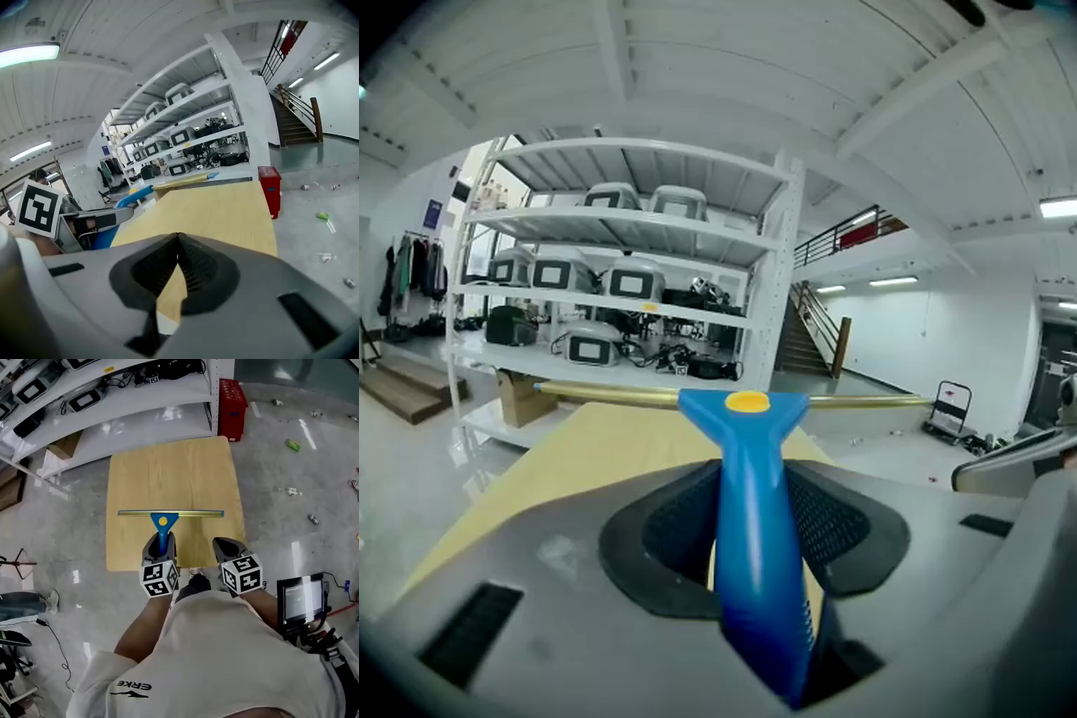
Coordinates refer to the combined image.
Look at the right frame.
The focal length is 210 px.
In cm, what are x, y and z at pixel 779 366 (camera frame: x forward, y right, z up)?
(372.8, 110.1, -14.1)

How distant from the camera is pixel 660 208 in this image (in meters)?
0.98

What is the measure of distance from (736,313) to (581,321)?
911 mm

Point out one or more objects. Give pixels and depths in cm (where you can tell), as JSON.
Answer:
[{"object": "blade", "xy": [619, 397]}, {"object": "blue handle", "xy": [751, 507], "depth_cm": 7.8}]

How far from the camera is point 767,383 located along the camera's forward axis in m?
1.56

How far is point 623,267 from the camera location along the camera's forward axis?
1.08 metres

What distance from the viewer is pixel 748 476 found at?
8.6cm

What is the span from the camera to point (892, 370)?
11.921 ft

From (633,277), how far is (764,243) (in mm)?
717

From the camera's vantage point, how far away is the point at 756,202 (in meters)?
1.25

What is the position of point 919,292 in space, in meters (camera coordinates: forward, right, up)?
(3.062, 4.010, 1.390)

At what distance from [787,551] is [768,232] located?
1.69 meters

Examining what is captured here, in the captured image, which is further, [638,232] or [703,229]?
[638,232]

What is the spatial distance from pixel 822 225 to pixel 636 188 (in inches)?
221.01

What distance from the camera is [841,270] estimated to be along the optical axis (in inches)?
157.90

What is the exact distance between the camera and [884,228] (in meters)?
3.06

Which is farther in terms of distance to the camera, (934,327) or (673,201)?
(934,327)

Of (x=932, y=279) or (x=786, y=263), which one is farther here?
(x=932, y=279)
